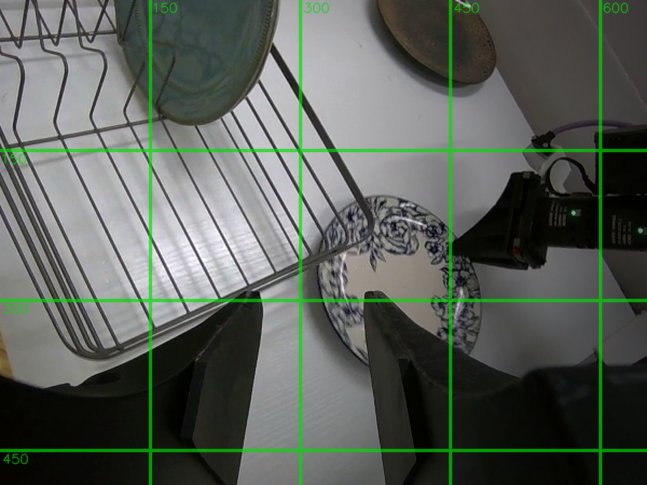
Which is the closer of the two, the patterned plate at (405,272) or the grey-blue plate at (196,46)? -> The grey-blue plate, it seems.
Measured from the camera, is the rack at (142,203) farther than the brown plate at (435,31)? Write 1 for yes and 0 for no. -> 0
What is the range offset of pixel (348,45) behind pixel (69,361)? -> 28.8 cm farther.
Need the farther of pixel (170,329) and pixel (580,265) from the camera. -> It's pixel (580,265).
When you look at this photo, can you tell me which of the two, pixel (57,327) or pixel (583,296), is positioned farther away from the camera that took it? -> Pixel (583,296), it's more distant.
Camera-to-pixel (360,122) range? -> I'd estimate 56.6 cm.
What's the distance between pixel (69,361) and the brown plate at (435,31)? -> approx 70.6 cm
